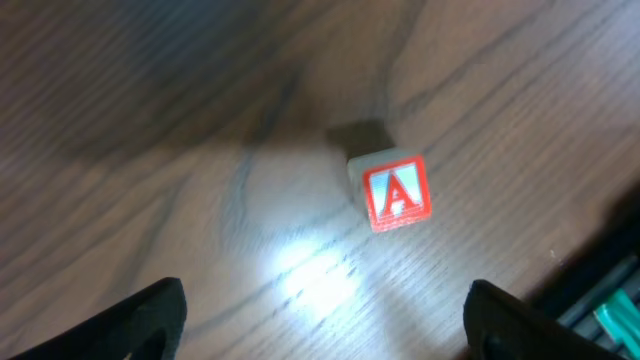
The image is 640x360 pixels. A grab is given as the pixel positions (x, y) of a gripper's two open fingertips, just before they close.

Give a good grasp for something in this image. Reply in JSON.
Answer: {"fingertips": [[332, 196], [426, 169]]}

